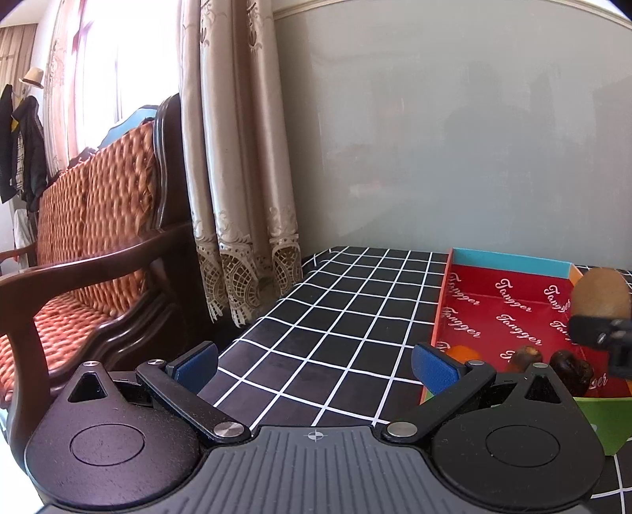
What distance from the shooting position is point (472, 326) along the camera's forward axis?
274mm

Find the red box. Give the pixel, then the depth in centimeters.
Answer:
(510,312), 28.4 centimeters

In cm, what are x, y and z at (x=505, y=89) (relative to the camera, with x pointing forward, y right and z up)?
(36.4, 33.7, 32.4)

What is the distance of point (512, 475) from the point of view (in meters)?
0.038

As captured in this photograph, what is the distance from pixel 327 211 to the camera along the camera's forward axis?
1.983ft

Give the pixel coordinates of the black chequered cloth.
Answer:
(348, 316)

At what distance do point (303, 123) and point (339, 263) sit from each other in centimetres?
30.9

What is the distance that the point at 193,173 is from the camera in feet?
1.650

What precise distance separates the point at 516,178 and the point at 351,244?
35.7 centimetres

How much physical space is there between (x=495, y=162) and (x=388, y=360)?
1.354 feet

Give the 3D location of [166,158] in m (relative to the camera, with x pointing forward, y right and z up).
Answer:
(0.570, -0.338, 0.258)

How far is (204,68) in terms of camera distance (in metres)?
0.422

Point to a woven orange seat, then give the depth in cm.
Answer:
(91, 245), 75.2 cm

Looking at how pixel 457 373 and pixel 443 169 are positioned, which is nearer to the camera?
pixel 457 373

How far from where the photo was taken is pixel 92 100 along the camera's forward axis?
101.1 cm

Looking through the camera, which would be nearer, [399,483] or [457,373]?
[399,483]

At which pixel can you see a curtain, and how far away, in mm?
(237,178), 515 mm

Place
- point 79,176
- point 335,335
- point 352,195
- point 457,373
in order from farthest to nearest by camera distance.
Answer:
point 79,176
point 352,195
point 335,335
point 457,373

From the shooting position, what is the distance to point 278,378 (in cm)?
23.9

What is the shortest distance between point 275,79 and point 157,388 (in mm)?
576

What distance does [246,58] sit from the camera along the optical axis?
0.464 meters
